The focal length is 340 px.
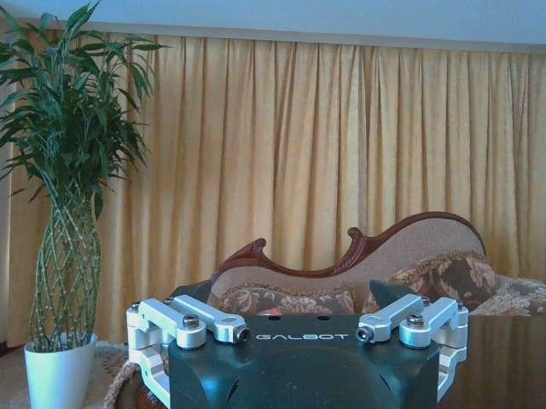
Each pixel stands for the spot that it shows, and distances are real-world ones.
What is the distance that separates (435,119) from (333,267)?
4.991ft

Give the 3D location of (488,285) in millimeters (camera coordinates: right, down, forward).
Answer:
(1095, 395, 1708)

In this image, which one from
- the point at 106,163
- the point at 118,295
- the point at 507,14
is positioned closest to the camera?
the point at 106,163

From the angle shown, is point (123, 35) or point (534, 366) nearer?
point (534, 366)

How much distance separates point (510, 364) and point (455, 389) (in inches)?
6.24

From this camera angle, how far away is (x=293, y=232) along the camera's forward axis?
251.9cm

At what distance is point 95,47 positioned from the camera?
1898 mm

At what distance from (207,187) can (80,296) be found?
1.080 m

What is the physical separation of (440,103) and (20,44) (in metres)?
2.694

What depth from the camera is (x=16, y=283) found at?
2.393 metres

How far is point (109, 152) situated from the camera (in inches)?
70.27

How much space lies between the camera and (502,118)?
103.81 inches

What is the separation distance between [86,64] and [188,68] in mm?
787

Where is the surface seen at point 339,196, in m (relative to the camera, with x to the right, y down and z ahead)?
(0.493, -0.095, 2.532)

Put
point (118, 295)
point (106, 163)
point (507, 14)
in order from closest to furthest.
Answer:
point (106, 163)
point (507, 14)
point (118, 295)

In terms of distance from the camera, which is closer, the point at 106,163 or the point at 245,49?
the point at 106,163

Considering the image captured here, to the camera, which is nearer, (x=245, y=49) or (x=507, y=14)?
(x=507, y=14)

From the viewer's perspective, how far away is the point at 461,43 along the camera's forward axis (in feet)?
8.161

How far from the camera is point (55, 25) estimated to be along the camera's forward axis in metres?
2.293

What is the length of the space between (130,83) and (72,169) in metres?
1.027

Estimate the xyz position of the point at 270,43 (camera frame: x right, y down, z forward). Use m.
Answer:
(-0.027, -1.249, 2.526)

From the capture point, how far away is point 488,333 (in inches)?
26.63

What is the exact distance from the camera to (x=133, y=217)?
96.89 inches
